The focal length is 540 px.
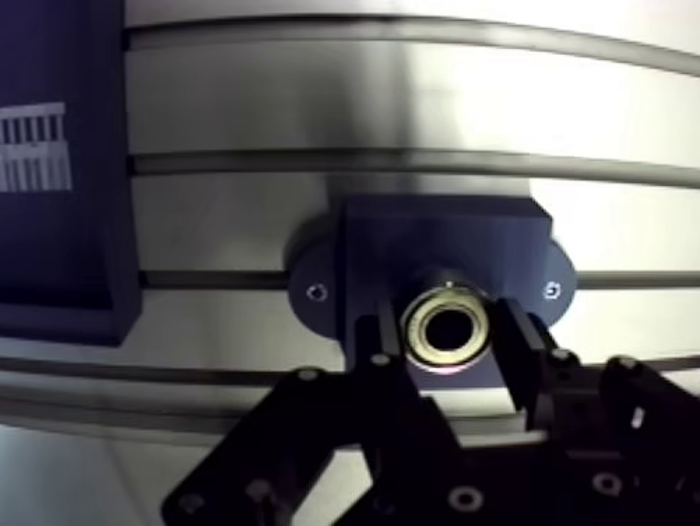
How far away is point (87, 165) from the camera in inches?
7.41

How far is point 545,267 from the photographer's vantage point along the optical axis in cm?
18.9

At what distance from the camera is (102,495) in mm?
259

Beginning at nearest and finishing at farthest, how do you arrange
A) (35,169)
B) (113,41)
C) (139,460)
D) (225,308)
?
(113,41) < (35,169) < (225,308) < (139,460)

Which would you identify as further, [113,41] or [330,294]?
[330,294]

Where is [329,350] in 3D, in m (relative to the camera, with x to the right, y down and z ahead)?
(-0.009, 0.038, 0.232)

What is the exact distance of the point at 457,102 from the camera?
0.19m

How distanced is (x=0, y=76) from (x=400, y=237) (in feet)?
0.56

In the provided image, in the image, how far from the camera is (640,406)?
11.7cm

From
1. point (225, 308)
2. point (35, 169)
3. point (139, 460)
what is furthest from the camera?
point (139, 460)

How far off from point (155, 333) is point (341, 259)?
0.320ft

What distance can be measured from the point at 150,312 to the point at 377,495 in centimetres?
16.3

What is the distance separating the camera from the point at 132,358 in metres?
0.23

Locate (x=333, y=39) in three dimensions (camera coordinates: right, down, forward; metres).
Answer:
(-0.006, -0.079, 0.180)

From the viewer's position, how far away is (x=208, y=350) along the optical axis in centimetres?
23.2

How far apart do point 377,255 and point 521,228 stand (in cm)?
5.2

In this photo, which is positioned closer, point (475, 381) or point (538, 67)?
point (538, 67)

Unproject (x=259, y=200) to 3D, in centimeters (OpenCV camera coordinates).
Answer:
(-3.5, -2.4, 20.4)

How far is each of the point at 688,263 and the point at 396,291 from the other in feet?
0.48

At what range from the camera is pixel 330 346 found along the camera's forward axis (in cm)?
23.2

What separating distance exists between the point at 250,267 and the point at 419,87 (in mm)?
97

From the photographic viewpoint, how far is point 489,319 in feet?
0.57

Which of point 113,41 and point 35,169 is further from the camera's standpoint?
point 35,169
